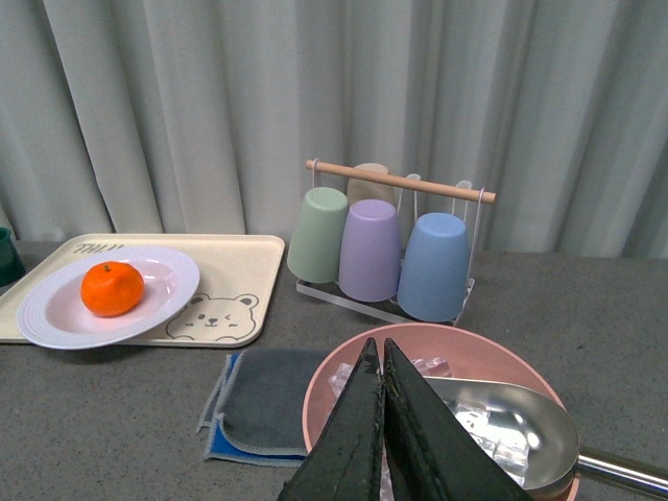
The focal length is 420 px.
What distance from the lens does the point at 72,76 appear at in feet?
1.874

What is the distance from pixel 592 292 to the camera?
0.610m

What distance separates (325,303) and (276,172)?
0.229 m

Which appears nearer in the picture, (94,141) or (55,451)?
(55,451)

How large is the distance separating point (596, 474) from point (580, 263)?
0.505 metres

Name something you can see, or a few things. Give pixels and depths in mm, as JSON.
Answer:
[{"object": "plate", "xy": [42, 317], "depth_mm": 515}, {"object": "orange", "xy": [112, 287], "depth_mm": 533}]

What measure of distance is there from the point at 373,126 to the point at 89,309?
490 mm

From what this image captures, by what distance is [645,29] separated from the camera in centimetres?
55.6

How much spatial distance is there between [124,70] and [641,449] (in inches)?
30.81

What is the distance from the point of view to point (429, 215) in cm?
46.5

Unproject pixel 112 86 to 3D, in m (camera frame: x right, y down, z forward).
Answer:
(-0.318, -0.243, 0.590)

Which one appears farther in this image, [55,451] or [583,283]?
[583,283]

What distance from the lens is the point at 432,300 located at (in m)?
0.462

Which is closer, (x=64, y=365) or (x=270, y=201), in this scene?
(x=64, y=365)

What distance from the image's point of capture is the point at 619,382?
0.464 m

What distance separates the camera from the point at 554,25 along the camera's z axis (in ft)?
1.843

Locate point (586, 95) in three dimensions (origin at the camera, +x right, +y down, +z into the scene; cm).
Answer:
(35.3, -22.5, 57.9)

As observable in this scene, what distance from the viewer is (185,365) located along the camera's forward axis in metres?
0.491
